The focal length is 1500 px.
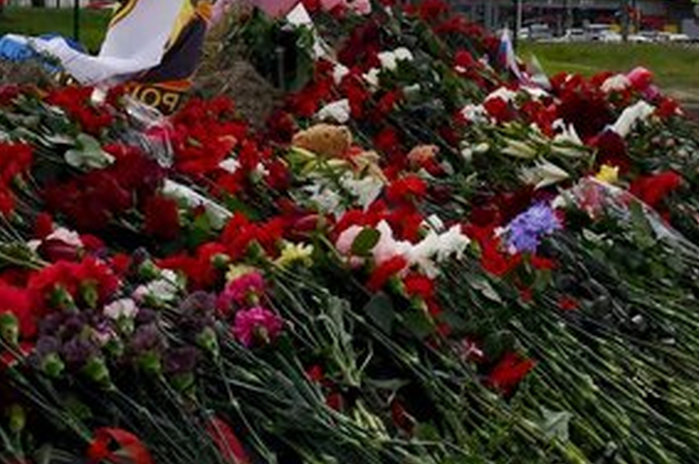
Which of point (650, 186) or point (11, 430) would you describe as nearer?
point (11, 430)

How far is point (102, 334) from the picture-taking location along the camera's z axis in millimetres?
2510

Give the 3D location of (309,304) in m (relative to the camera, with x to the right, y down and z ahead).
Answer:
(-0.09, 0.16, 3.32)

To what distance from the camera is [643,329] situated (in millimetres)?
4486

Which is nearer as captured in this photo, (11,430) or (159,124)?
(11,430)

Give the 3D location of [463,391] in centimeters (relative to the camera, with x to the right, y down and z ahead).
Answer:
(25, 35, 334)

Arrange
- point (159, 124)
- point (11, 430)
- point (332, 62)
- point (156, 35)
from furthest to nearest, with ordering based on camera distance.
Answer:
point (332, 62) → point (156, 35) → point (159, 124) → point (11, 430)

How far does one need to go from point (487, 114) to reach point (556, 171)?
1123 mm

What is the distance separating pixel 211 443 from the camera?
257 cm

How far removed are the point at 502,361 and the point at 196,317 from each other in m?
1.07

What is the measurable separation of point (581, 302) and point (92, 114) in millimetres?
1555

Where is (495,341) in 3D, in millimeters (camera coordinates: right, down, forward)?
(351, 264, 3622)

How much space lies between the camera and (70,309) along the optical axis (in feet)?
8.32

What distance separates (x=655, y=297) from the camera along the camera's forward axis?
16.0 feet

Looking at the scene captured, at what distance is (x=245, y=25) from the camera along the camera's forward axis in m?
7.02

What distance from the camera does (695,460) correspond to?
12.4 feet

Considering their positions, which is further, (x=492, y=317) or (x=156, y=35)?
(x=156, y=35)

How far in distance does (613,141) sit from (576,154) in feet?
0.54

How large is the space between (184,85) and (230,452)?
138 inches

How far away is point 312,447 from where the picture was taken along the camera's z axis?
2.78 metres

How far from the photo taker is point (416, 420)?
10.7 ft

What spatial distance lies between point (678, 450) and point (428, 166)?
2.20 m

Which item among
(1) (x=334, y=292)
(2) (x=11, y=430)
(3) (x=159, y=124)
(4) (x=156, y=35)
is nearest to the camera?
(2) (x=11, y=430)
